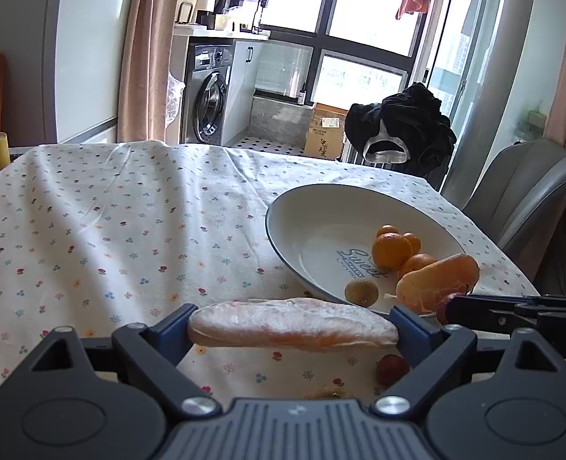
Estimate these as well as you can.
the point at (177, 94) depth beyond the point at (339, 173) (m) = 0.8
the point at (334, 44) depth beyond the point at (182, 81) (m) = 0.9
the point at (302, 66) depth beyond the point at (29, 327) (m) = 2.3
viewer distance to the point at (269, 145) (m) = 2.6
